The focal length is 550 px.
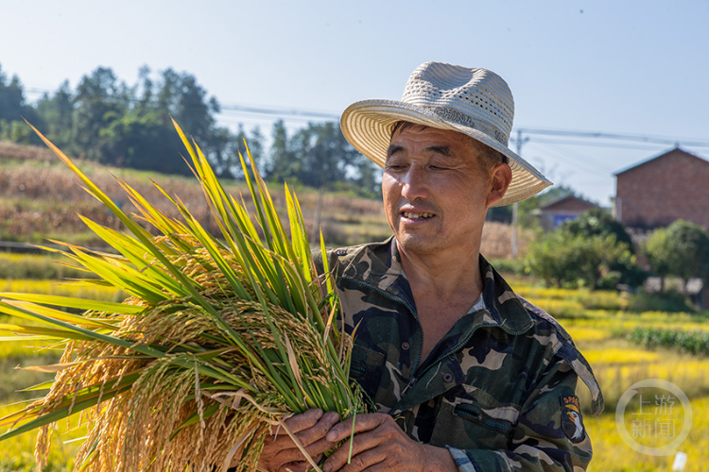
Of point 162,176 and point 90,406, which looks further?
point 162,176

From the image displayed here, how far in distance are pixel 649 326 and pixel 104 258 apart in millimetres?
18801

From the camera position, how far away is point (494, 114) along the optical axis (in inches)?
79.0

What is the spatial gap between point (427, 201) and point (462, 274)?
37 cm

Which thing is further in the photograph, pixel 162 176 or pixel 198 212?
pixel 162 176

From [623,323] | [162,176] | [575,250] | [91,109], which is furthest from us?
[91,109]

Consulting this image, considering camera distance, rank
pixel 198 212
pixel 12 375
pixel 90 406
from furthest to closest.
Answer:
pixel 198 212 → pixel 12 375 → pixel 90 406

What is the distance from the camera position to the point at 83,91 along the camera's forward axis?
189 ft

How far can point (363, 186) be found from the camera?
44.6 meters

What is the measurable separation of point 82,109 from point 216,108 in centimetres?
3054

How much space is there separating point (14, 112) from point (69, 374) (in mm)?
62235

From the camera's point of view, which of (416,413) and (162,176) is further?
(162,176)

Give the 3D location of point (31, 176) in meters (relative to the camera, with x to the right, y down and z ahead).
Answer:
(-14.40, -2.68, 24.72)

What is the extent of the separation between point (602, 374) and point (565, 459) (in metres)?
8.95

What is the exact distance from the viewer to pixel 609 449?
687 cm

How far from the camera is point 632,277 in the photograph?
27.0 meters

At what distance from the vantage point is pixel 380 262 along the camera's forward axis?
1.99 metres

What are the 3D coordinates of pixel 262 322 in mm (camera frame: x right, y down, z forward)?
(-226, 213, 1361)

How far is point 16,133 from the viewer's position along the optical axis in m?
44.5

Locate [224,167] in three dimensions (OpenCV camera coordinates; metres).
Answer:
(-9.19, -4.85, 39.19)

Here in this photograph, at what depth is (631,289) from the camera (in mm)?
26828

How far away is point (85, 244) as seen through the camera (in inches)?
743

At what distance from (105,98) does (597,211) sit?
39.9 metres
